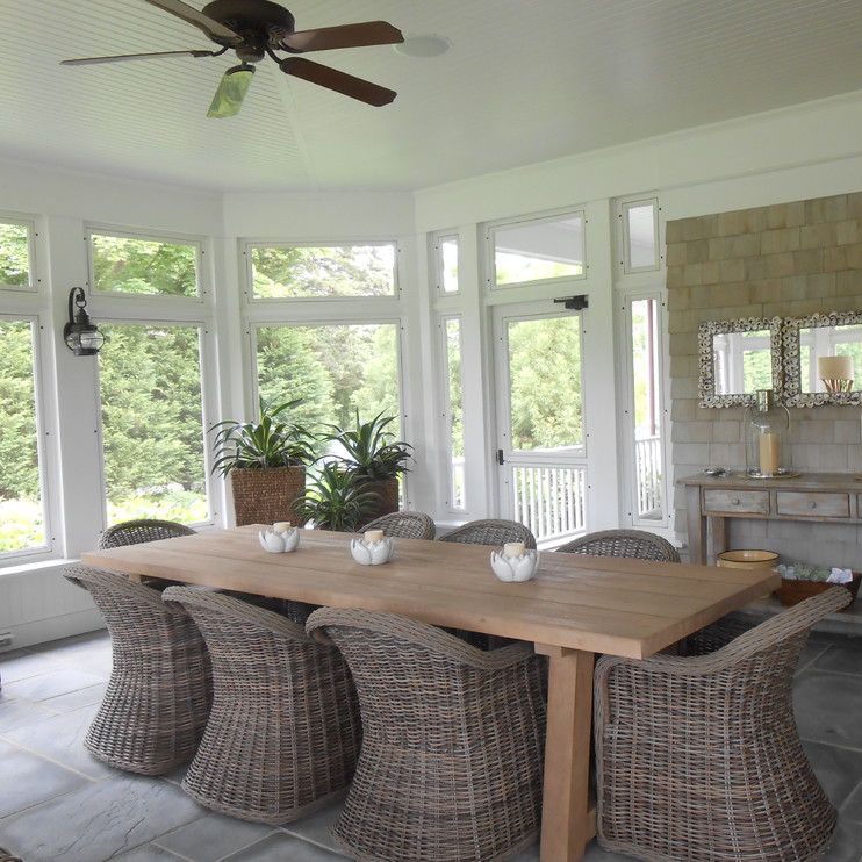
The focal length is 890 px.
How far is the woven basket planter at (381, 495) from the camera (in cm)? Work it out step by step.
Endpoints: (381, 478), (381, 517)
Actual size ~ 26.5 cm
Apparent size = 517 - 478 = 39 px
Distance from the camera = focal length * actual size / apparent size = 890 * 26.5 / 39 = 604.7 cm
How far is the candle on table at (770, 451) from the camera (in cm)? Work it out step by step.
Endpoints: (768, 430), (768, 476)
Actual size ~ 24.5 cm
Apparent size = 476 - 430 = 46 px
Distance from the camera = focal length * actual size / apparent size = 890 * 24.5 / 46 = 474.0 cm
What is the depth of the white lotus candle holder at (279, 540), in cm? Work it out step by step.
Endpoints: (259, 538), (300, 538)
Actual size ~ 17.3 cm
Apparent size = 300 - 259 = 41 px
Distance from the camera = focal length * actual size / apparent size = 890 * 17.3 / 41 = 375.5 cm
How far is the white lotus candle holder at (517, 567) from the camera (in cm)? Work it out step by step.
Endpoints: (490, 564), (538, 564)
Actual size ~ 16.3 cm
Apparent size = 538 - 490 = 48 px
Distance from the camera = focal length * actual size / apparent size = 890 * 16.3 / 48 = 302.2 cm
